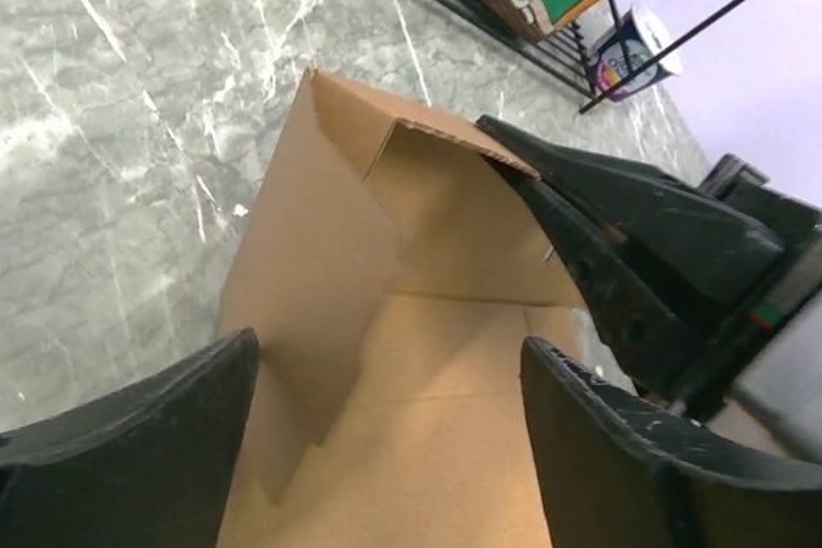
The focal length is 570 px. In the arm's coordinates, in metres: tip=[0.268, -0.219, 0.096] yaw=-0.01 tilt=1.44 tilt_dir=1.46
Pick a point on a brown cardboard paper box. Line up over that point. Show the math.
Brown cardboard paper box: at (444, 528)
Going straight down, the gripper lands at: (257, 417)
Error right in the image ≈ 0.090 m
Error up in the image ≈ -0.031 m
Image right, in the arm's axes = (cos(yaw), sin(yaw)) = (cos(-0.01), sin(-0.01)) = (1.000, -0.010)
Image up, in the arm's axes = (-sin(yaw), cos(yaw)) = (0.010, 1.000)
Move = error right × image right + error up × image up = 0.090 × (1.000, -0.010) + (-0.031) × (0.010, 1.000) = (0.090, -0.032) m
Target = tip + move = (0.268, -0.219) + (0.090, -0.032) = (0.358, -0.251) m
Distance to move = √(0.090² + (-0.032)²) = 0.096 m
Lined up before moving (within 0.02 m)? 0.096 ≥ 0.02, so no
